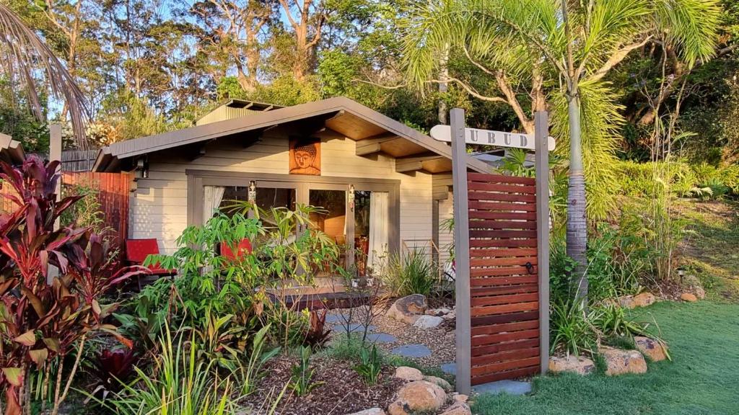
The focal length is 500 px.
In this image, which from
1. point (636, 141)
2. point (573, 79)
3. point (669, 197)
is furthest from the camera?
point (636, 141)

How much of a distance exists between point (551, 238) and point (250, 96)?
54.2 feet

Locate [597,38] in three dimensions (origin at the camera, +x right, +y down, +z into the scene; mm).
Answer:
(2437, -1805, 5328)

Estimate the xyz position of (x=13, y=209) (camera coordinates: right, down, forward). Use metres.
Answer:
(-4.67, 0.02, 6.55)

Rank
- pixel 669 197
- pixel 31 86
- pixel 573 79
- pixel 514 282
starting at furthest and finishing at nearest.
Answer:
1. pixel 669 197
2. pixel 573 79
3. pixel 514 282
4. pixel 31 86

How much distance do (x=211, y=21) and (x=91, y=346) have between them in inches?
977

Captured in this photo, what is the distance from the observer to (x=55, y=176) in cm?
262

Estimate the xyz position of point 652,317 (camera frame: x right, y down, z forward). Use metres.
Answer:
(3.41, 1.33, 6.02)

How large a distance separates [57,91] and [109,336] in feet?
6.07

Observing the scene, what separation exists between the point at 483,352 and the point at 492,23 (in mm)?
3599

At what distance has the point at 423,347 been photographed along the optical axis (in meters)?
5.07

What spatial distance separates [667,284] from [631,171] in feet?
20.4

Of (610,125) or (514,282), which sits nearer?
(514,282)

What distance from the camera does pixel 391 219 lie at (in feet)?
30.4

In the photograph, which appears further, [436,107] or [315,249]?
[436,107]

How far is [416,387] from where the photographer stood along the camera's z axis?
131 inches

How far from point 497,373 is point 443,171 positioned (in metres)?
5.65

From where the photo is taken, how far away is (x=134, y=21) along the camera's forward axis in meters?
24.8

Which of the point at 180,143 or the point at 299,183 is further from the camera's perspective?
the point at 299,183

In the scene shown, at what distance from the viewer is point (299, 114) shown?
687 centimetres

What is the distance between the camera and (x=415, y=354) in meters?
4.83

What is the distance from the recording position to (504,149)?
1116 centimetres

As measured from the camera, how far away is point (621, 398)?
3740 mm
